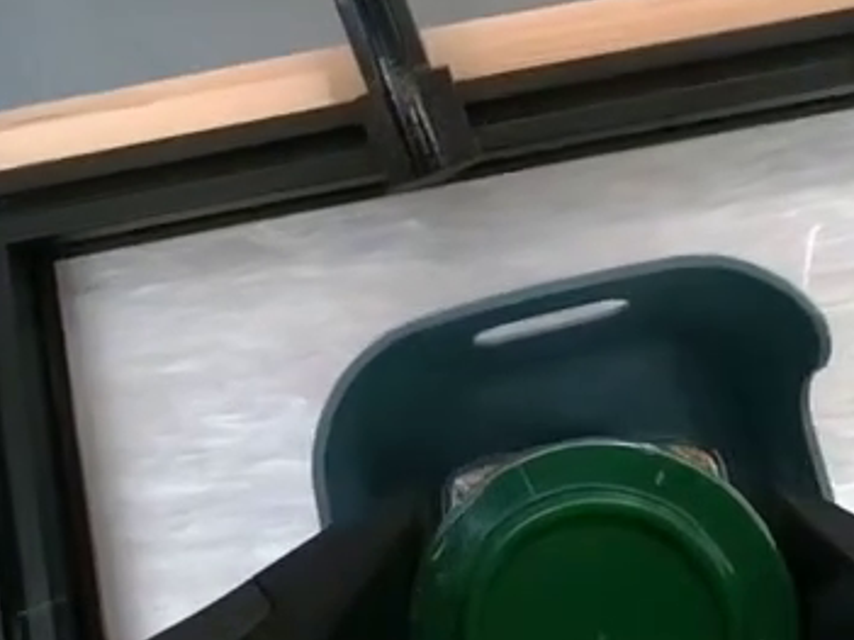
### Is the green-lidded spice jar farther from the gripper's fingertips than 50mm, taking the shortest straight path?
No

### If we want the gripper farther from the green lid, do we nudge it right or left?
Right

